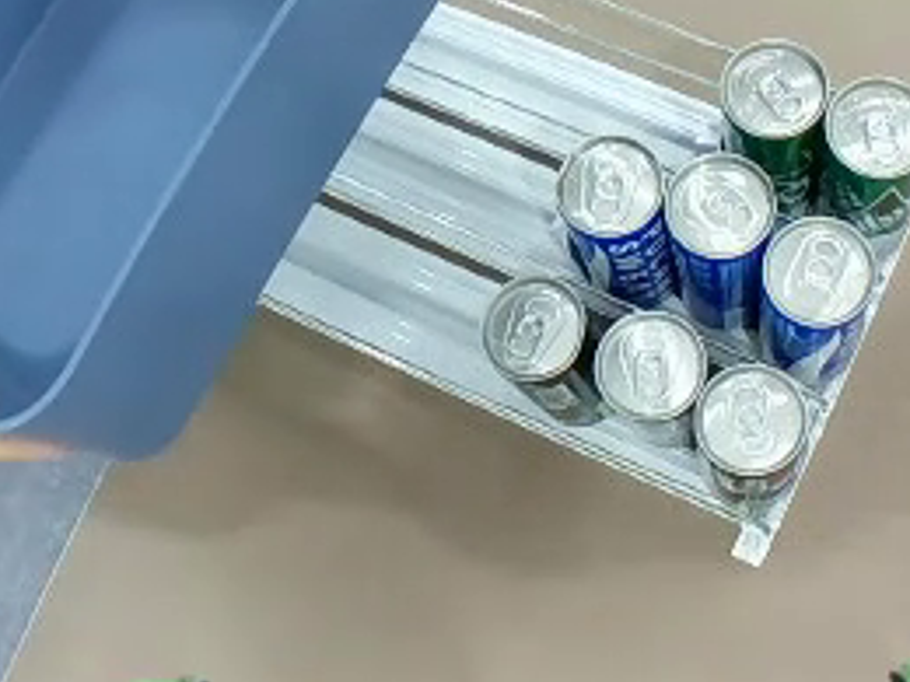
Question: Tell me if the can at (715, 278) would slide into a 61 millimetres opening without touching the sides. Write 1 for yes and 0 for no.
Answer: 1

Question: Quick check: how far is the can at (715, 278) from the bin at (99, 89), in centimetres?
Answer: I'd say 31.3 centimetres.

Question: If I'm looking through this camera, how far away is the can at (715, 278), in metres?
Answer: Looks like 0.594 metres.

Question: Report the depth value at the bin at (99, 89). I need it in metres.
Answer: Roughly 0.583 metres from the viewpoint.

